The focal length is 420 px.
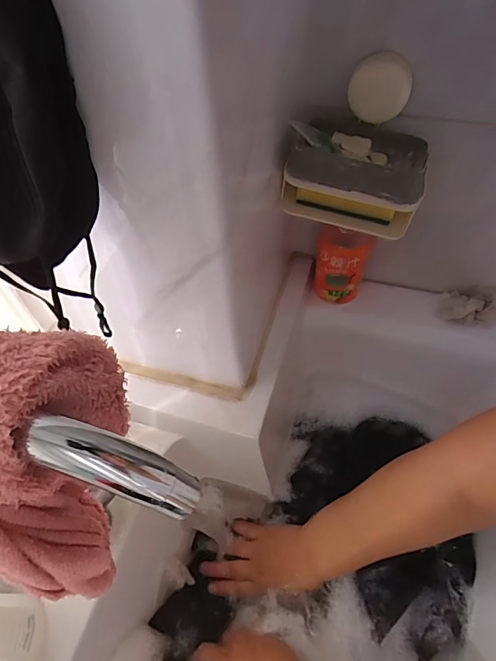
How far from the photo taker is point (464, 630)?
1.468 feet

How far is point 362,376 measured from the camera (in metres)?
0.606

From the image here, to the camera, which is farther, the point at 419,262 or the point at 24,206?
the point at 419,262

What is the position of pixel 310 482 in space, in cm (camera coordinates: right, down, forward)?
(8.0, 19.5, 53.4)

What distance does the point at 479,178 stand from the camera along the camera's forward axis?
430mm

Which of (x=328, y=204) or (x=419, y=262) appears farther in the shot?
(x=419, y=262)

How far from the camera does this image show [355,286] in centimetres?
53.2

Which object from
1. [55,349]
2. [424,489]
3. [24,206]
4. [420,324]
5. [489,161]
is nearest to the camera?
[55,349]

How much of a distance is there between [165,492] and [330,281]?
38.9 centimetres

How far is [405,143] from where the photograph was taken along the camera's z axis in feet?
1.302

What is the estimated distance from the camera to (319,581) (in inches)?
18.11

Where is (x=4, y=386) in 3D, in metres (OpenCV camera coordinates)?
(-0.090, 0.021, 0.154)

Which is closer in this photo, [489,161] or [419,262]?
[489,161]

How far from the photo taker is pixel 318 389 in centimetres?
60.7

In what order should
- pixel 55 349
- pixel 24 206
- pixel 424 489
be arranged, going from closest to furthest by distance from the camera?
pixel 55 349 → pixel 24 206 → pixel 424 489

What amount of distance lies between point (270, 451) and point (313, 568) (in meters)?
0.159

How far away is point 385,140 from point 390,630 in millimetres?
505

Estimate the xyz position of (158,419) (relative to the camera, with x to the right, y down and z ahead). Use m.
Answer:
(-0.104, 0.103, 0.482)

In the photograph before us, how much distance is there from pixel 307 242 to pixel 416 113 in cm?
21.1

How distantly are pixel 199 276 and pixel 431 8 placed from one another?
10.24 inches

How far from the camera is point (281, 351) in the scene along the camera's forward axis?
523 mm

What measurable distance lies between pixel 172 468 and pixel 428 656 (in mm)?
432

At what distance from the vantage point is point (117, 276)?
36.9cm
